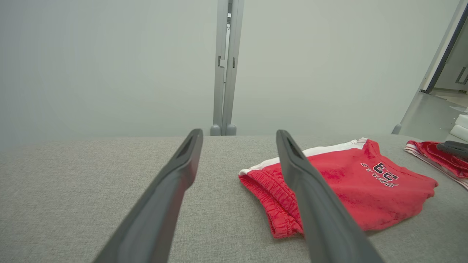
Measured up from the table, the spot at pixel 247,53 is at 6.0 in.
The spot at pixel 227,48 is 6.5 in above the table.
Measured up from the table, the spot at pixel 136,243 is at 5.5 in.
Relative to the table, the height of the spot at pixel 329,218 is 5.5 in.
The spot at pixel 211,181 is 0.0 in above the table.
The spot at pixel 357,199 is 1.5 in above the table.
